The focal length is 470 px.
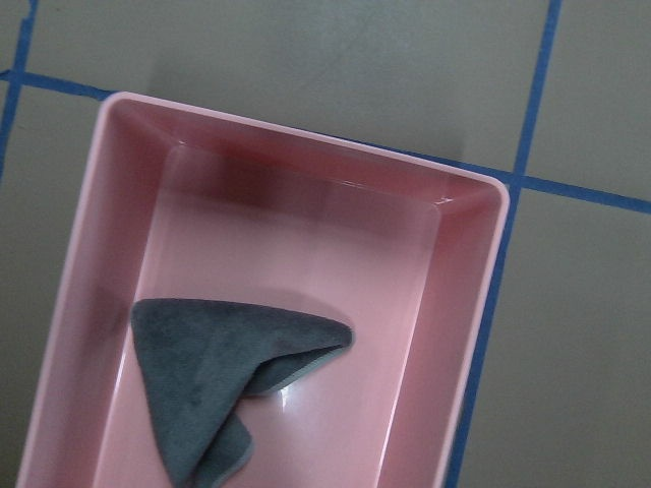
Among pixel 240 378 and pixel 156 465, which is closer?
pixel 240 378

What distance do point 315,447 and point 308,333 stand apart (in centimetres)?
10.6

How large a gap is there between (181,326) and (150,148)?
12.8cm

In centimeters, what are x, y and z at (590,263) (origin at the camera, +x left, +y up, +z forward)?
(-21.9, -1.8, 39.1)

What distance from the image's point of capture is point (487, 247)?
283mm

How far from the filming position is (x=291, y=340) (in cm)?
33.3

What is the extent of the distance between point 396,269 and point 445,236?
0.048 meters

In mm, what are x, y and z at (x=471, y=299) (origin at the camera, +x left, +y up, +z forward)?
(-89, -35, 288)

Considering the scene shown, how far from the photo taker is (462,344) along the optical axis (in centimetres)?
28.6

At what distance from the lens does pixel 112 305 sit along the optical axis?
332 millimetres

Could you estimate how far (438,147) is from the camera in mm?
382

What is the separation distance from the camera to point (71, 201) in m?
0.369

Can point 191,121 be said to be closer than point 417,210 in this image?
Yes

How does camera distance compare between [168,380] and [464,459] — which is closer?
[168,380]

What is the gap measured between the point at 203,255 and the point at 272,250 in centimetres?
5.3

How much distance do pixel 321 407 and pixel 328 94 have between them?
25.2 cm

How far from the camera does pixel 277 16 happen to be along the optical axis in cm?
37.4

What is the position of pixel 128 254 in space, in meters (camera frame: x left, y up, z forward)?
(0.143, -0.009, 0.340)

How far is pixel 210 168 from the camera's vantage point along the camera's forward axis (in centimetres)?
36.9

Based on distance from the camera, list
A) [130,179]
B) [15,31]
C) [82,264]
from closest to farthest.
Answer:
[82,264] < [130,179] < [15,31]

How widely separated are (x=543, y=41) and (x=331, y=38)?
0.174m

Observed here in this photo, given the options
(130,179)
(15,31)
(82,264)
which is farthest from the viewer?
(15,31)

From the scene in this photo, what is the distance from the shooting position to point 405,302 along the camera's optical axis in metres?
0.380
